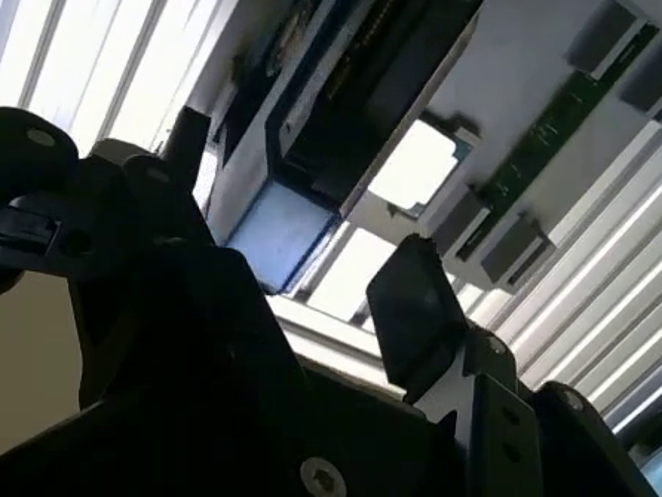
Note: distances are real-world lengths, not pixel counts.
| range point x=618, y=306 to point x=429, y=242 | 27 centimetres |
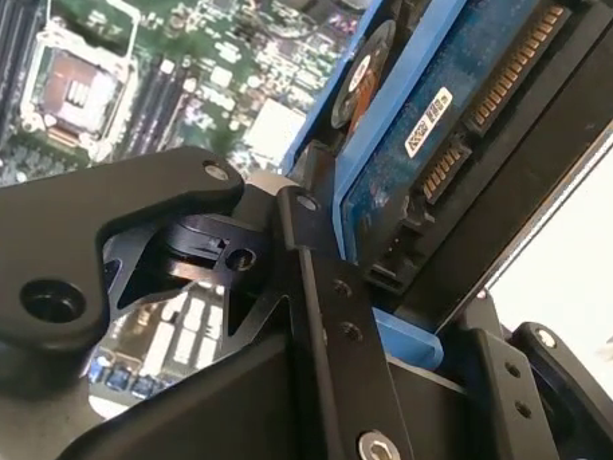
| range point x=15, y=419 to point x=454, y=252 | 8 centimetres |
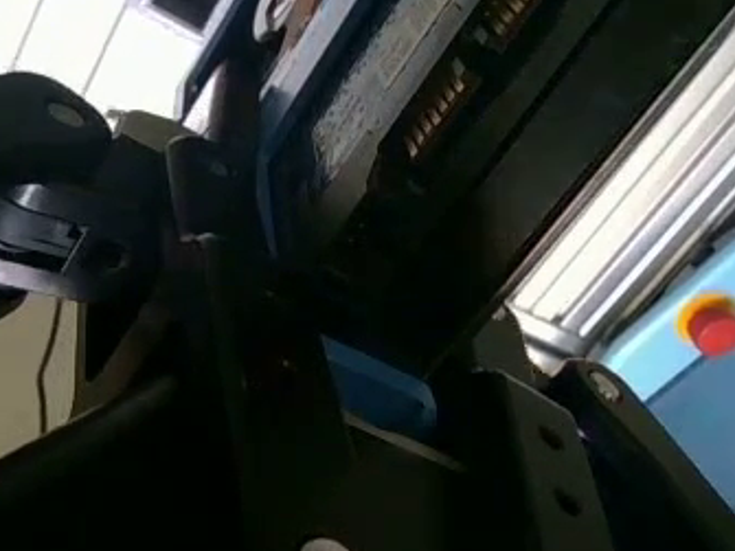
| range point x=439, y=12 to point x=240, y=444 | 6 centimetres |
